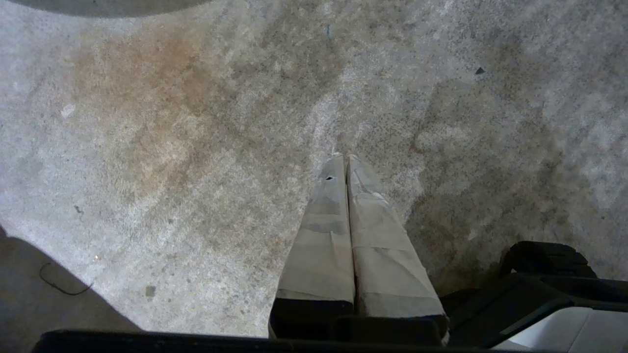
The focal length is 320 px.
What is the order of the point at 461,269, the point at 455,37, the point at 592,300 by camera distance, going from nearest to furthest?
the point at 592,300, the point at 455,37, the point at 461,269

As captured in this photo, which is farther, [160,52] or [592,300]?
[160,52]

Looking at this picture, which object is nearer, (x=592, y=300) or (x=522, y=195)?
(x=592, y=300)

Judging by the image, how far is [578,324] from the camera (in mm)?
298

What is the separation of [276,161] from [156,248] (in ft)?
0.872

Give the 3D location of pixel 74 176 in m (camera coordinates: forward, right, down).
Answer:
(0.551, -0.420, -0.010)

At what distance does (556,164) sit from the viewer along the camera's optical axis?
52.2cm

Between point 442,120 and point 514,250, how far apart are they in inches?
9.55

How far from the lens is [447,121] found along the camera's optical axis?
52.0cm

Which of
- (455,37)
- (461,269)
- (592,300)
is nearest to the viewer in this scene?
(592,300)

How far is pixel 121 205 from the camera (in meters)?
0.554

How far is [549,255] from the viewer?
44.7 centimetres

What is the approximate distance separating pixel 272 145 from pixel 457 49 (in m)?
0.338

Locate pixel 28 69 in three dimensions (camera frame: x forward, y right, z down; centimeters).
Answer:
(53.4, -48.2, -19.0)

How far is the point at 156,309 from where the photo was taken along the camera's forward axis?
1.879 ft

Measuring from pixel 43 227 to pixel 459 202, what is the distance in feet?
2.401

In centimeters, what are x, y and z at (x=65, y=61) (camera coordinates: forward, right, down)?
(53.0, -41.7, -20.4)

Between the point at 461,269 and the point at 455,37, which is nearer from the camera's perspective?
the point at 455,37

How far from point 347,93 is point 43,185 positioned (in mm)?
554

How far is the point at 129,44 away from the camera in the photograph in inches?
20.60

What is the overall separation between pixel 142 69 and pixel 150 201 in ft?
0.730

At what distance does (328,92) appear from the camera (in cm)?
52.0

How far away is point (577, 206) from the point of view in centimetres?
52.9
